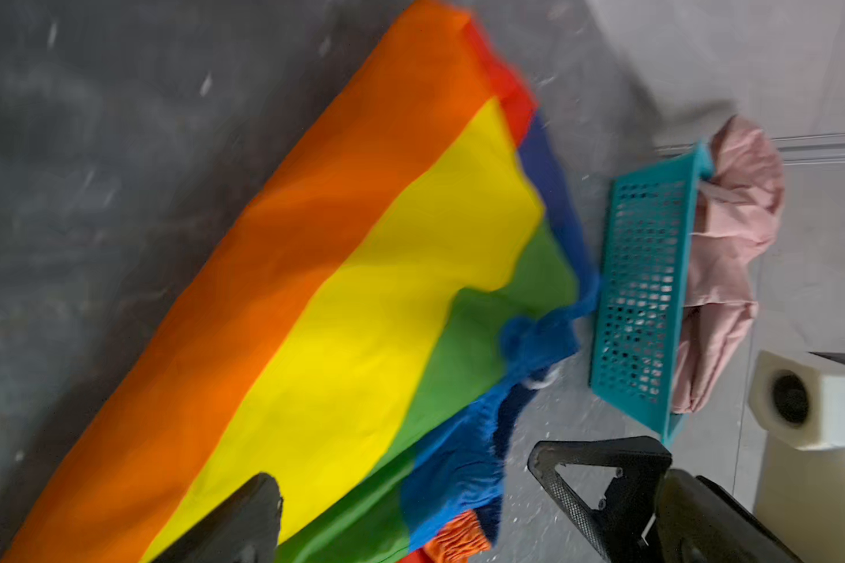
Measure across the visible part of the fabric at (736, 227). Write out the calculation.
Actual size ≈ 36.2 cm
Opposite edges: (711, 391), (752, 123)
Size in the image = √((752 − 711)² + (391 − 123)²) = 271 px
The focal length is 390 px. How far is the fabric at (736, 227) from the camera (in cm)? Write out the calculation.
Distance from the camera = focal length × actual size / size in the image = 390 × 36.2 / 271 = 52.1 cm
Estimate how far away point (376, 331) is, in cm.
15.8
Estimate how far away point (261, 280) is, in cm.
12.8
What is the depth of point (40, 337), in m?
0.12
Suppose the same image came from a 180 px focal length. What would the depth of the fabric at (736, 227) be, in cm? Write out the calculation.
Distance from the camera = focal length × actual size / size in the image = 180 × 36.2 / 271 = 24.0 cm
